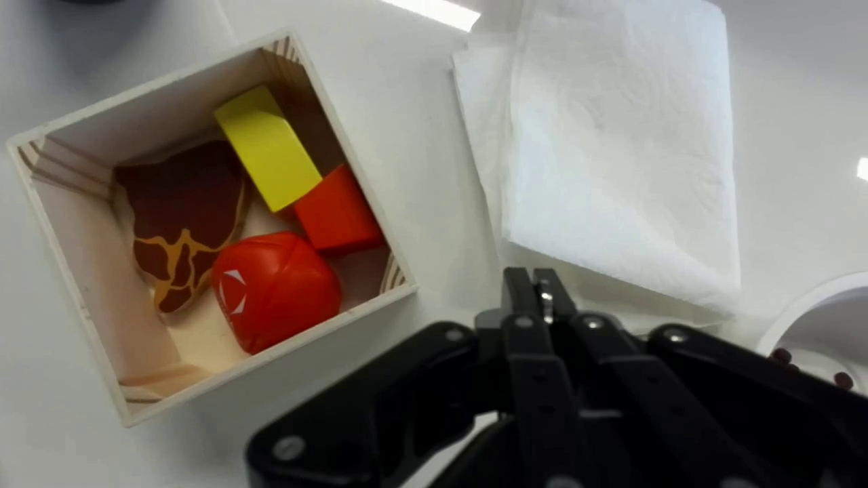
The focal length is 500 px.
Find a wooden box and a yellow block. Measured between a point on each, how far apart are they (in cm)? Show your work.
Wooden box: pixel (167, 360), depth: about 24.3 cm
Yellow block: pixel (260, 134), depth: about 24.6 cm
Gap in the image plane: about 12.0 cm
Depth gap = 24.6 - 24.3 = 0.3 cm
Total distance = sqrt(gap in the image plane^2 + depth gap^2) = sqrt(12.0^2 + 0.3^2) = 12.0 cm
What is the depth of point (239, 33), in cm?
28.3
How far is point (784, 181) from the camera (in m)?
0.29
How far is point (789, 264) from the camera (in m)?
0.29
